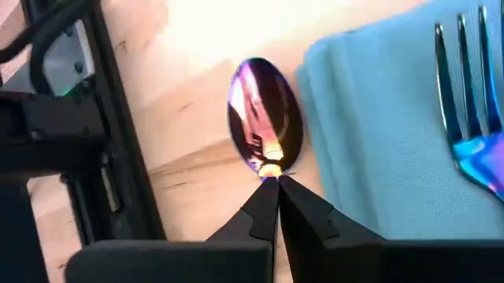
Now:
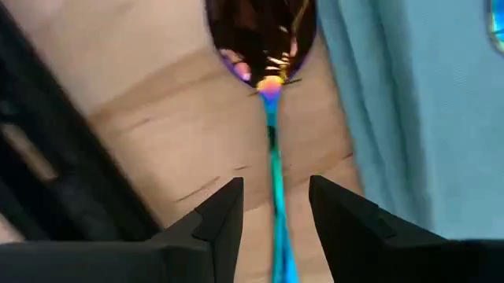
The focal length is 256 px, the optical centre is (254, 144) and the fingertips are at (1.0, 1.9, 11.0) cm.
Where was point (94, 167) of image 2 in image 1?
[140, 210]
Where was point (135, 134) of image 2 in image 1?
[174, 192]
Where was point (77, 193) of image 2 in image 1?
[123, 227]
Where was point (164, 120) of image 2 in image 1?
[196, 185]
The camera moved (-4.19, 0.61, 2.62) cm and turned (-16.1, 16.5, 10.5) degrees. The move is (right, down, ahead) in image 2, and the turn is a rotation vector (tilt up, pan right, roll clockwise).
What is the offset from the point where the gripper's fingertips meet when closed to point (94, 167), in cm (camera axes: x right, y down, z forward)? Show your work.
In image 1: (140, 210)
Lens distortion: small
Without the rotation = (140, 210) rotated by (16.1, -16.5, -10.5) degrees = (55, 171)
Disparity in x = 55 - 94 = -39 px
Pixels from centre = 55 - 254 = -199 px
Depth = (focal length * move right - pixels from centre * move ahead) / disparity = (256 * (-4.19) - (-199) * 2.62) / (-39) = (-1072.64 - (-521.38)) / (-39) = -551.26 / (-39) = 14.1 cm
Right of the camera = (x - centre x) * depth / focal length = (94 - 254) * 14.1 / 256 = -8.8 cm
Down from the camera = (y - centre y) * depth / focal length = (167 - 144) * 14.1 / 256 = 1.3 cm
From the fingertips = (right, down, depth) - fingertips = (-8.8, 1.3, 14.1) - (1.0, 1.9, 11.0) = (-9.8, -0.6, 3.1) cm
Between the fingers? no
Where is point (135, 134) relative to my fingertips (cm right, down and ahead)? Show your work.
In image 1: (174, 192)
Lens distortion: small
Without the rotation = (174, 192) rotated by (16.1, -16.5, -10.5) degrees = (91, 144)
Disparity in x = 91 - 135 = -44 px
Pixels from centre = 91 - 254 = -163 px
Depth = (focal length * move right - pixels from centre * move ahead) / disparity = (256 * (-4.19) - (-163) * 2.62) / (-44) = (-1072.64 - (-427.06)) / (-44) = -645.58 / (-44) = 14.7 cm
Right of the camera = (x - centre x) * depth / focal length = (135 - 254) * 14.7 / 256 = -6.8 cm
Down from the camera = (y - centre y) * depth / focal length = (134 - 144) * 14.7 / 256 = -0.6 cm
From the fingertips = (right, down, depth) - fingertips = (-6.8, -0.6, 14.7) - (1.0, 1.9, 11.0) = (-7.8, -2.5, 3.7) cm
Between the fingers? no
